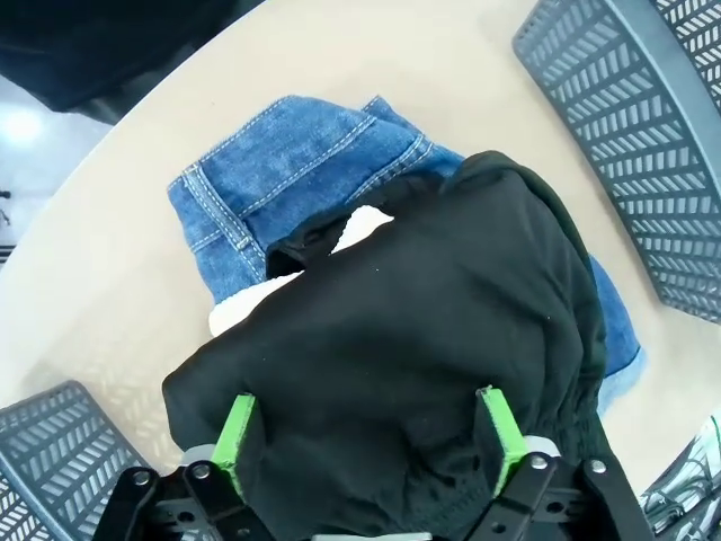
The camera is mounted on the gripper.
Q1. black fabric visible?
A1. Yes

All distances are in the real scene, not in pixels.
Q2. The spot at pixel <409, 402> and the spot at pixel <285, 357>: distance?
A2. 4.4 centimeters

